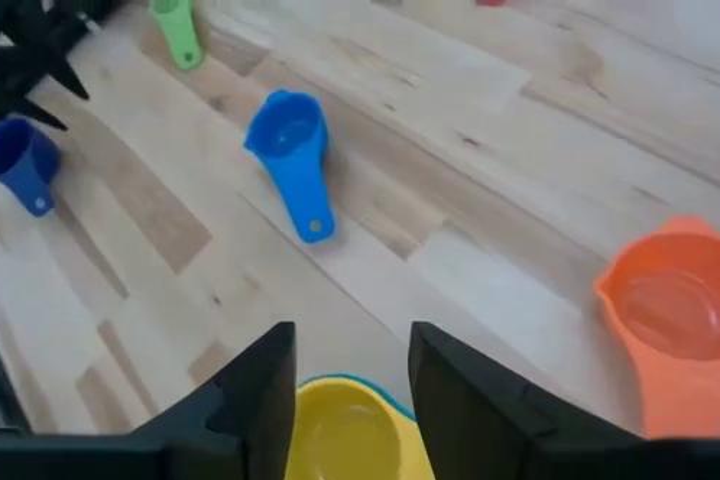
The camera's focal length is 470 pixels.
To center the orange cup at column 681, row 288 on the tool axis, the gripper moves 7.8 inches right and 2.0 inches down.
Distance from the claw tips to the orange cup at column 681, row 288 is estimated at 9.9 inches.
